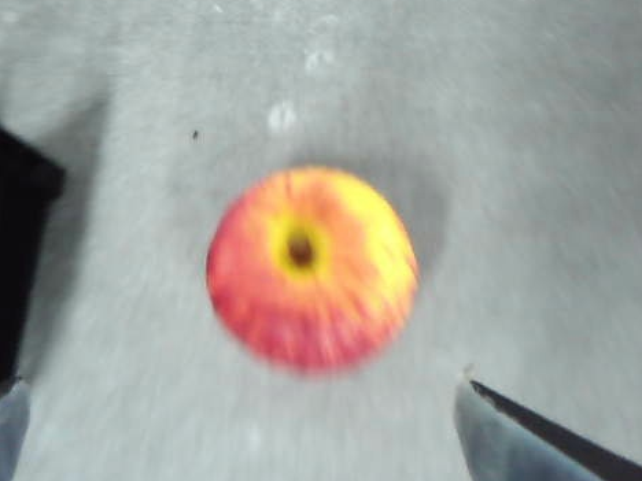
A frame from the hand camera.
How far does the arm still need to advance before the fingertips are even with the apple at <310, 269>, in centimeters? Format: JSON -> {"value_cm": 7.4}
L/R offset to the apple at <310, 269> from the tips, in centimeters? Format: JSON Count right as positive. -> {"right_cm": 2.0}
